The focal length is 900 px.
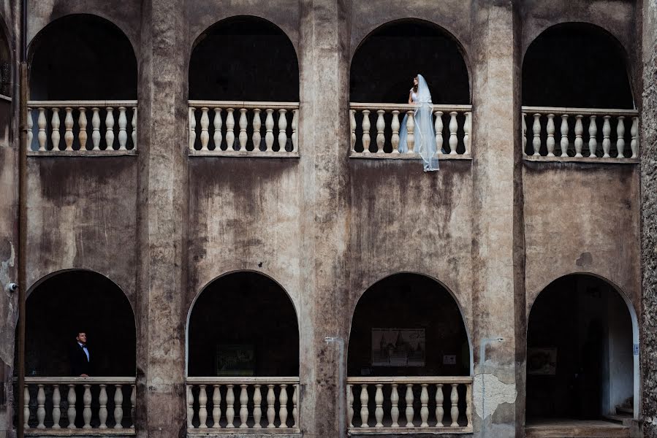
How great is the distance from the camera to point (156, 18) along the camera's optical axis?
1425cm

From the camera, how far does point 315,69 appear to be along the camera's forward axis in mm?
14352

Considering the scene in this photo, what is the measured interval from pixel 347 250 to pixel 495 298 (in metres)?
2.48

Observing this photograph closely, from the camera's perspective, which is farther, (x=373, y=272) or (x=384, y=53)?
(x=384, y=53)

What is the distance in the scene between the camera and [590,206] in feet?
48.4

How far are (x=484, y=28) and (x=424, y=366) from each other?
6.92 metres

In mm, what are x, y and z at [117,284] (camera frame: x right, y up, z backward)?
(-3370, -1043, -14320)

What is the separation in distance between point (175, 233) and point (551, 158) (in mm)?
6211

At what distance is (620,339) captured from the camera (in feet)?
53.1

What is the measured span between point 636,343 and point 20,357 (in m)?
9.67

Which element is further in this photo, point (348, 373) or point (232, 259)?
point (348, 373)

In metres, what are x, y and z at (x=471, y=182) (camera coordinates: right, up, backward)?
(2.33, 0.59, -14.59)

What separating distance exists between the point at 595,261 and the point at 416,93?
4.02 metres

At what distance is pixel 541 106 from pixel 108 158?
866cm

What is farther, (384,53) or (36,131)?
(384,53)

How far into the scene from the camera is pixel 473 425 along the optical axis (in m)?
14.2

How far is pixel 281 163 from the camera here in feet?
47.4

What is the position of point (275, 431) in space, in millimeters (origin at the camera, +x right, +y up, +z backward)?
(-832, -3323, -14000)

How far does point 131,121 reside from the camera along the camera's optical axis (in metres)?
14.8

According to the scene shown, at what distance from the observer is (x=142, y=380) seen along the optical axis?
1402 cm

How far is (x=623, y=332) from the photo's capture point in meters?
16.2
